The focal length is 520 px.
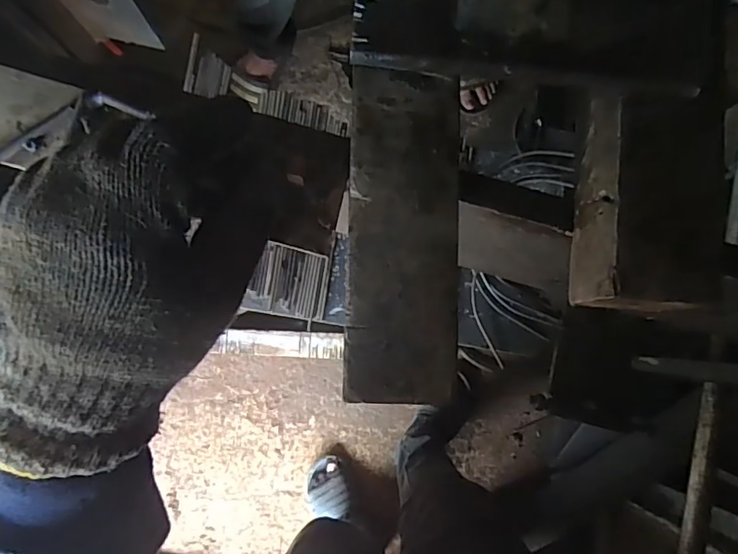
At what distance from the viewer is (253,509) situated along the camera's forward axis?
1163mm

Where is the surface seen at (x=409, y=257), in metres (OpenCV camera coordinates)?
(0.018, -0.008, 0.224)

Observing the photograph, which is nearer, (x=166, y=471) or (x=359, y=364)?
(x=359, y=364)

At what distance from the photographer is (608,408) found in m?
0.80

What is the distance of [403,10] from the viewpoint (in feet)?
0.75

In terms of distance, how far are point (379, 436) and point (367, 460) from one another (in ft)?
0.20

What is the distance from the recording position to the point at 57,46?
628 millimetres

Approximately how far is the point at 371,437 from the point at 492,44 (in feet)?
3.50

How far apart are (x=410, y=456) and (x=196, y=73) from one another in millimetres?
799

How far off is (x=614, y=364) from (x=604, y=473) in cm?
45.9

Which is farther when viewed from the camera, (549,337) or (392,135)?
(549,337)

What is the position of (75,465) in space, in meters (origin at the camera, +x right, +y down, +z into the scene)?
(-0.114, 0.073, 0.201)

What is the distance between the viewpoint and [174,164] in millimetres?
188

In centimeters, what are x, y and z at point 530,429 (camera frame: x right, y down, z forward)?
(37.0, 34.9, 119.0)

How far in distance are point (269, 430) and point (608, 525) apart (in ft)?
2.50

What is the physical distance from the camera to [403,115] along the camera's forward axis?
23.3 cm

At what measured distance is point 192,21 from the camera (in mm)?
1257

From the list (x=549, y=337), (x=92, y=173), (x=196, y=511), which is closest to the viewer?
(x=92, y=173)

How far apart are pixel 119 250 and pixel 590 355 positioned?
76.7 cm

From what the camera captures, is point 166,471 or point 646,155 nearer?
point 646,155

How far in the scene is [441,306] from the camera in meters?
0.22

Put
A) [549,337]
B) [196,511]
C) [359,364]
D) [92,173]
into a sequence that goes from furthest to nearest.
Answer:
1. [196,511]
2. [549,337]
3. [359,364]
4. [92,173]

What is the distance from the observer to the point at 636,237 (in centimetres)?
22.8
